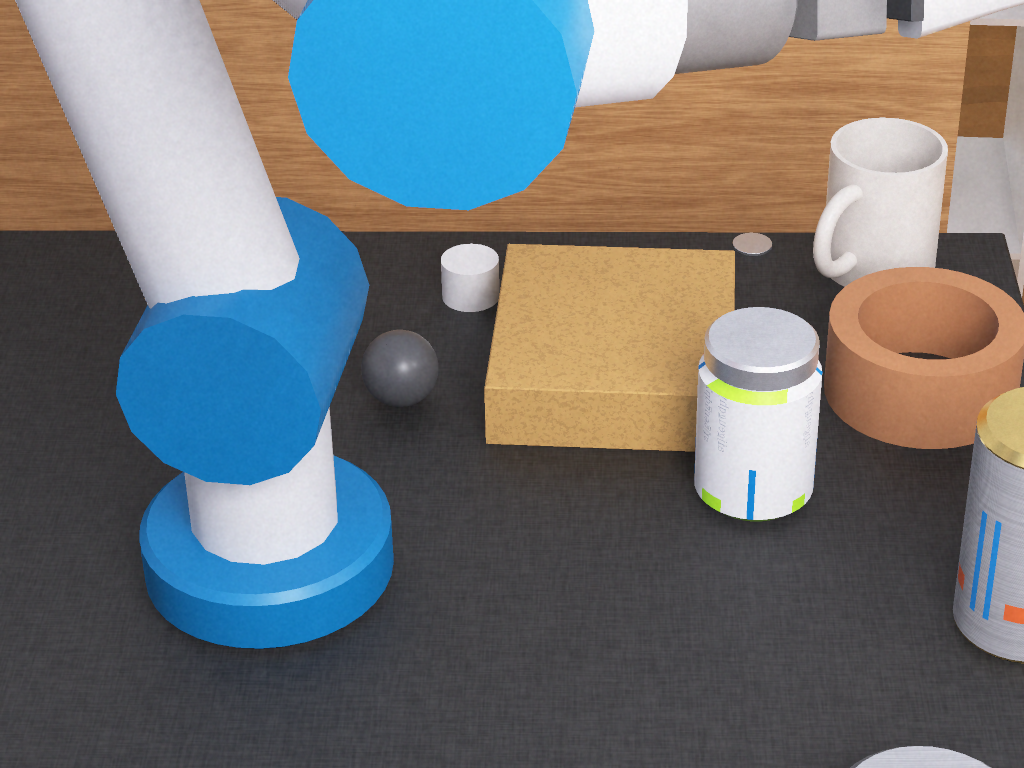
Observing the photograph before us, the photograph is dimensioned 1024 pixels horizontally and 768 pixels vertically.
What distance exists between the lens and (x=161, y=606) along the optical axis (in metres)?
1.115

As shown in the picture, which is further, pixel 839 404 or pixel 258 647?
pixel 839 404

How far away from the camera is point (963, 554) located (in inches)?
42.53

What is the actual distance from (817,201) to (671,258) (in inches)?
15.81

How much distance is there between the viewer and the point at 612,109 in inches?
64.77

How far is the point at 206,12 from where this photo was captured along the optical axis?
1.610 metres

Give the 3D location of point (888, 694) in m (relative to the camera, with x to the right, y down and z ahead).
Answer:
(0.177, 0.146, 1.070)

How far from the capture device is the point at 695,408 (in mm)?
1208

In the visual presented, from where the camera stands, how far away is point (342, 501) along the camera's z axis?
1.139m

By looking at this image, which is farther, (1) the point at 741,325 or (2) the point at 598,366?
(2) the point at 598,366

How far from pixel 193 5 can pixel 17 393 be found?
1.242ft

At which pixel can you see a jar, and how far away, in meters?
(757, 414), 1.129 meters

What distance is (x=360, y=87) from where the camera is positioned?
2.442 feet

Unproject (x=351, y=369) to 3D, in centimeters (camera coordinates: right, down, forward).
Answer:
(-9.1, -0.8, 129.3)

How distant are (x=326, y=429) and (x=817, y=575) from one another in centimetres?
25.9

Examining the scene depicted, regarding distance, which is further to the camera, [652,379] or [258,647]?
[652,379]

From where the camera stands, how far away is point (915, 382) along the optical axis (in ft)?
3.939

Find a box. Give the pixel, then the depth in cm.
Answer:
(602, 345), 124.1 cm

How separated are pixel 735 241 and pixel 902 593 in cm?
33.2
